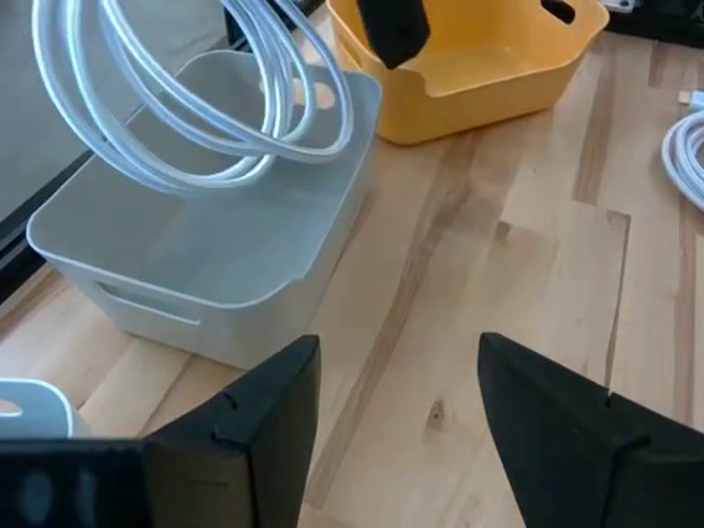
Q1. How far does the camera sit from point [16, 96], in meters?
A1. Looks like 1.95 m.

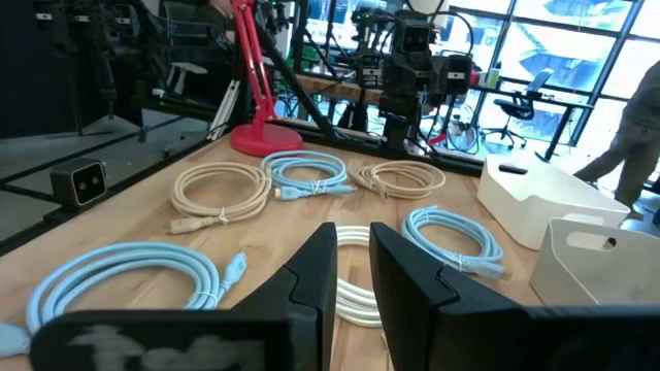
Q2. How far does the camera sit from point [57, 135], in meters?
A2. Looks like 2.27 m.

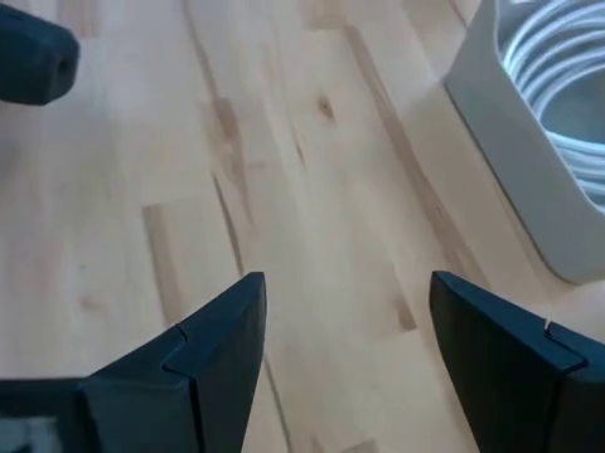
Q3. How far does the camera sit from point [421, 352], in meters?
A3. Looks like 0.22 m.

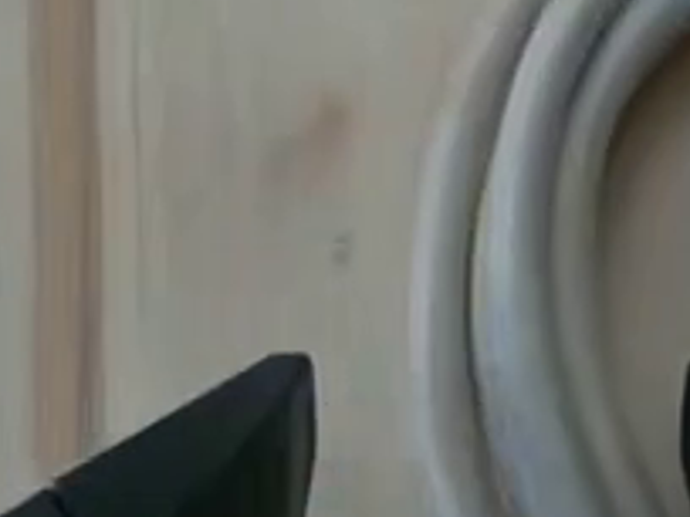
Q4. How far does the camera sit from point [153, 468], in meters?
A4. Looks like 0.08 m.

